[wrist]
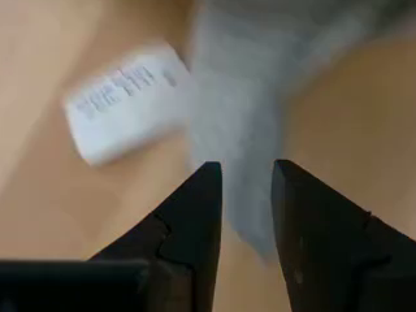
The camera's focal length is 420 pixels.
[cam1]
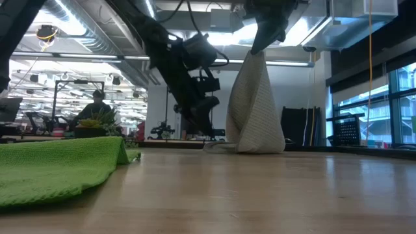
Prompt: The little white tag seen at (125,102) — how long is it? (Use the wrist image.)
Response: About 5.2 cm.

